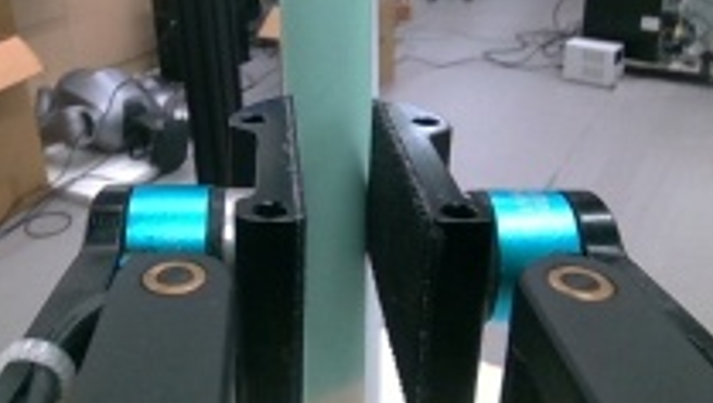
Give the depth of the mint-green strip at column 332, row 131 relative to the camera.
It's 10 cm away.

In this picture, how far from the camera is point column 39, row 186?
Close to 217 cm.

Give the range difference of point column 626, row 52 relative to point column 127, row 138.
Around 61 cm deeper.

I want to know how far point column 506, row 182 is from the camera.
It's 223 cm away.

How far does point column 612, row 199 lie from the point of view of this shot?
Somewhere near 214 cm.

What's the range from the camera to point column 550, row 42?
Its depth is about 341 cm.

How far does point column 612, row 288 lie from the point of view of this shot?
Somewhere near 7 cm.

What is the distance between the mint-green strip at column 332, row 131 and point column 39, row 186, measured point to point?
My estimate is 228 cm.

